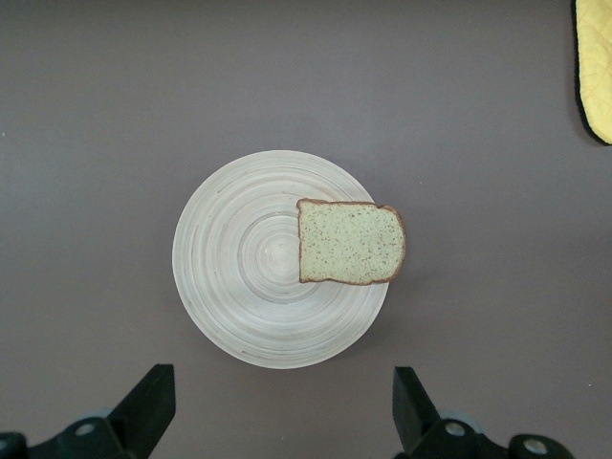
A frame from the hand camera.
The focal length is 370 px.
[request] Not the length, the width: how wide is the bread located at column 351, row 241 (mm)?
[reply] 139 millimeters
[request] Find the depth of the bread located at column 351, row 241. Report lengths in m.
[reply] 0.484 meters
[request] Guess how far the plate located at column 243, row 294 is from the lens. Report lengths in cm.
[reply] 53.3 centimeters
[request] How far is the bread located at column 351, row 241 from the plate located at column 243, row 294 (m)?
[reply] 0.175 meters
